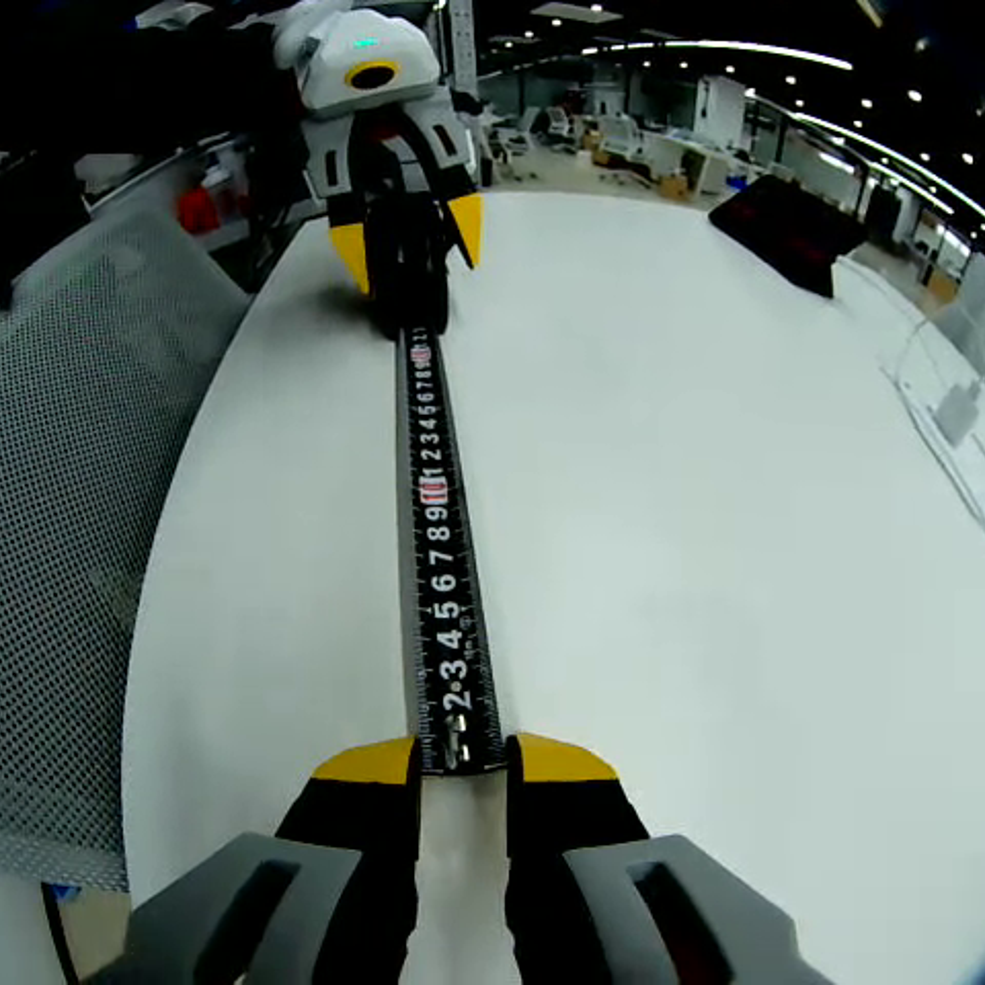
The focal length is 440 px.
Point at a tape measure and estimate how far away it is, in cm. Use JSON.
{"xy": [456, 719], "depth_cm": 11.6}
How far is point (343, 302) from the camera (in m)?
0.287
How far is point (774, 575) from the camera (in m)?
0.150
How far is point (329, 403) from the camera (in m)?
0.217
